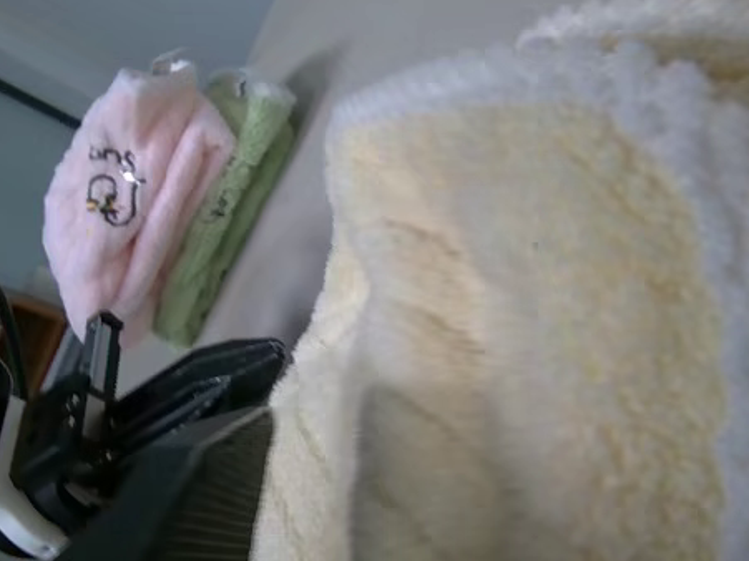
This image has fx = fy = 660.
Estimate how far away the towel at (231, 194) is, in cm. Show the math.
Actual span ≈ 15.3 cm
Edge pixels: (201, 328), (257, 82)
Apparent span = √((257 - 201)² + (328 - 82)²) = 252 px
Depth = focal length × actual span / apparent span = 660 × 15.3 / 252 = 40.1 cm
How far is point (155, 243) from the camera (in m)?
0.37
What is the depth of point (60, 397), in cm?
23.5
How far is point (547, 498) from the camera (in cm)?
7.0
